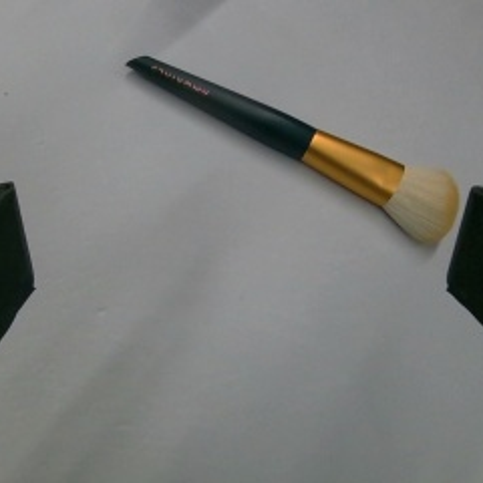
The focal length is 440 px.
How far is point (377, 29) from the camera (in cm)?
26.7
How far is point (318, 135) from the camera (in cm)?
21.0
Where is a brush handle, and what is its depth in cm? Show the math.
Pixel: (260, 121)
Edges: (134, 58), (309, 146)
Size in the image = sqrt((309 - 134)**2 + (146 - 58)**2) = 196 px
True size ~ 9.6 cm
Distance = focal length * true size / size in the image = 440 * 9.6 / 196 = 21.6 cm
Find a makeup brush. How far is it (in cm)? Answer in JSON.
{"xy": [411, 190], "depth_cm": 20.3}
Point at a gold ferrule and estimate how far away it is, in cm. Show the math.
Pixel: (355, 166)
Edges: (311, 146), (395, 188)
Size in the image = sqrt((395 - 311)**2 + (188 - 146)**2) = 94 px
True size ~ 4.5 cm
Distance = focal length * true size / size in the image = 440 * 4.5 / 94 = 21.1 cm
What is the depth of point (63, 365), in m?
0.166
